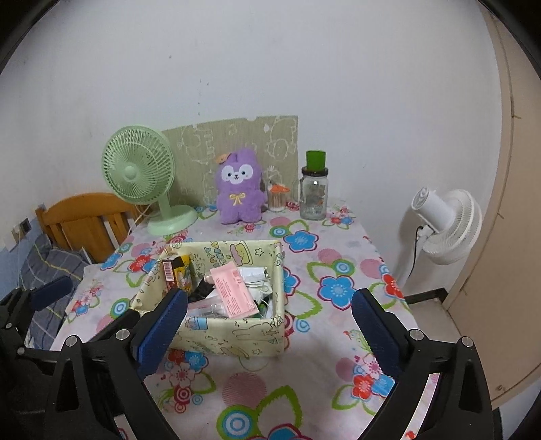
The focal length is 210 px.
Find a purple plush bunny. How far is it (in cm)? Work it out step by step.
Position in the image: (241, 199)
Edges: (216, 187), (259, 184)
Apparent size = sqrt((259 - 216)**2 + (187 - 184)**2) = 43 px
Physical size ~ 12.2 cm
Distance = focal length * physical size / apparent size = 210 * 12.2 / 43 = 59.6 cm
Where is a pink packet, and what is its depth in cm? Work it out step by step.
Position in the image: (230, 284)
Edges: (220, 296), (245, 285)
Apparent size = sqrt((245 - 220)**2 + (296 - 285)**2) = 27 px
Physical size ~ 3.7 cm
Distance = focal length * physical size / apparent size = 210 * 3.7 / 27 = 28.8 cm
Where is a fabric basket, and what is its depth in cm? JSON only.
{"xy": [247, 338], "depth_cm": 21.6}
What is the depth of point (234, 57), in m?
0.448
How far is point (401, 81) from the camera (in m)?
0.451
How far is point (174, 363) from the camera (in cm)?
23.9
